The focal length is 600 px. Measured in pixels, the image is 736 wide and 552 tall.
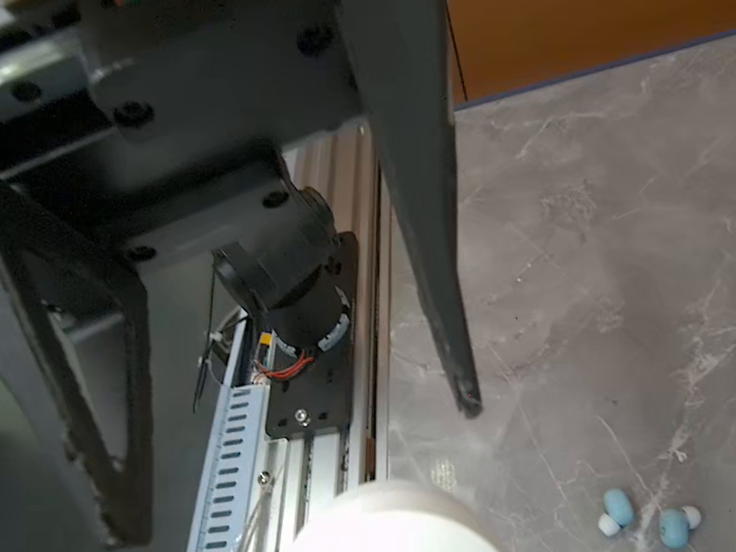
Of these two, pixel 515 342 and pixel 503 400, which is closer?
pixel 503 400

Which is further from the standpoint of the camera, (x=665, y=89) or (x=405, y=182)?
(x=665, y=89)

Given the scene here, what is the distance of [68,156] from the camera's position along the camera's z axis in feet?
0.472

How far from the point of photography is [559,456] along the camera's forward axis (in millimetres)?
388

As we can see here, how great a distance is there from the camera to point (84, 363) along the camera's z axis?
0.151 meters

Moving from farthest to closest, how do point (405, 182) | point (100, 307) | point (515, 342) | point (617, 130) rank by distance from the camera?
point (617, 130), point (515, 342), point (100, 307), point (405, 182)

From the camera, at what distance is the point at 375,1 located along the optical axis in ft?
0.380

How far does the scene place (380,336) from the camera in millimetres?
505

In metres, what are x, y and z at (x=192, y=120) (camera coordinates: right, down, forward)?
(-0.038, -0.031, 0.139)

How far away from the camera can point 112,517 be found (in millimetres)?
119

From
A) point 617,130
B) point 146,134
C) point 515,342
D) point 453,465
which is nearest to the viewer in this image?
point 146,134

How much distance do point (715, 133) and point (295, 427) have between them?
431mm

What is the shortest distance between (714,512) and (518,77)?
49.4 cm

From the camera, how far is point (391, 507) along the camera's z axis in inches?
3.28

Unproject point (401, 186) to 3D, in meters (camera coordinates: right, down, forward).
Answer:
(0.007, -0.015, 0.114)

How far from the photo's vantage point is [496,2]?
639 millimetres

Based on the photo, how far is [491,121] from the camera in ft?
2.073

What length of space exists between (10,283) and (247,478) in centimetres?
37.2

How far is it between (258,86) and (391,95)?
0.036 m

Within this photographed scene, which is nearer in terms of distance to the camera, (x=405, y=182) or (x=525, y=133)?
(x=405, y=182)

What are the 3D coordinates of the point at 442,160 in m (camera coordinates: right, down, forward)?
(0.014, -0.020, 0.114)

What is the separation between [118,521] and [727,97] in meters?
0.599

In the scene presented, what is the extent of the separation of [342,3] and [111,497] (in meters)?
0.100
